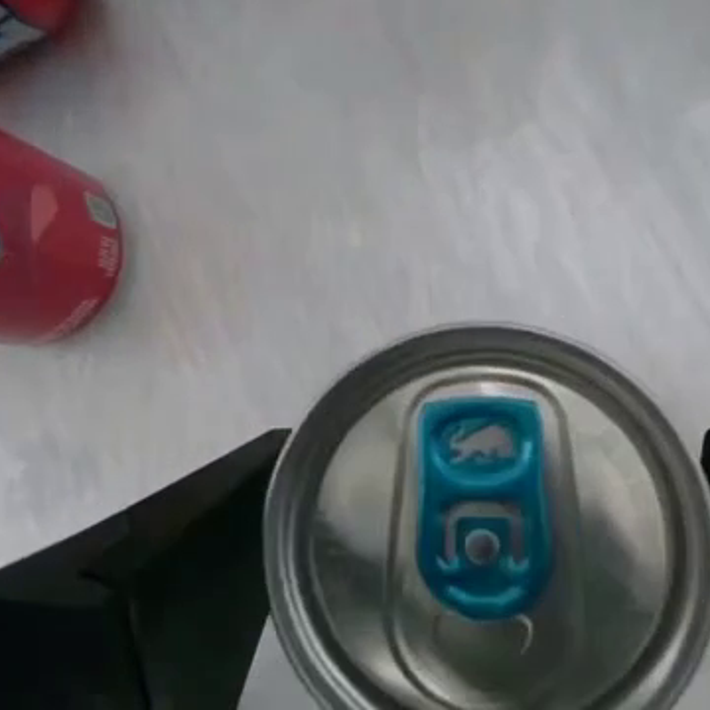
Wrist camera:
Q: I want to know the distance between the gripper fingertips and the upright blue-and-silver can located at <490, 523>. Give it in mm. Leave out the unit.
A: 34
